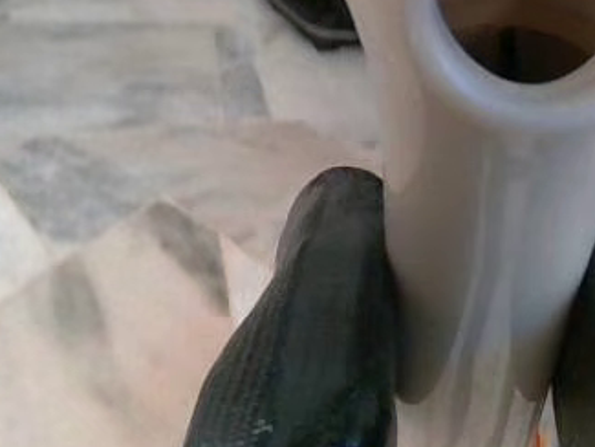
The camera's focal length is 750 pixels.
1. Point (x=140, y=196) farther than the cream cap at pixel (x=533, y=6) by? Use cm. Answer in JSON.
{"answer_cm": 109.9}
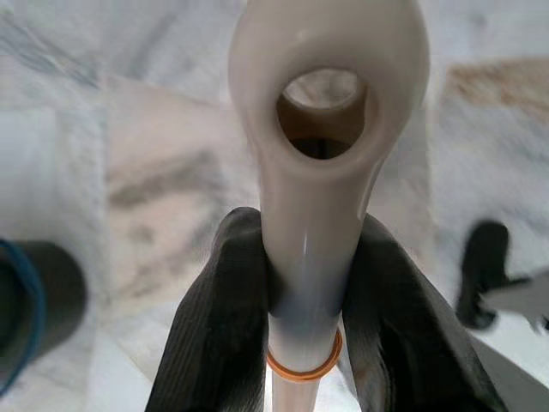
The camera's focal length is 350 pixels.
2. Point (x=104, y=345) farther than point (x=361, y=247) by? Use cm. Answer in JSON.
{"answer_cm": 63.0}
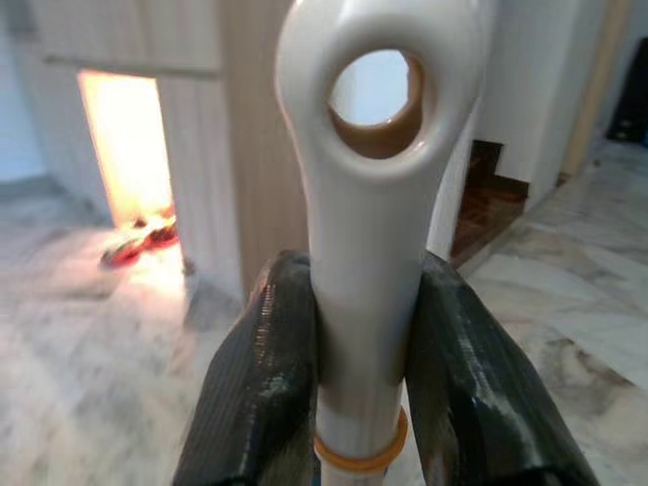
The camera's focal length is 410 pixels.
3. Point (x=152, y=426) farther than point (x=449, y=136) by? Use cm. Answer in JSON.
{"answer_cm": 91.7}
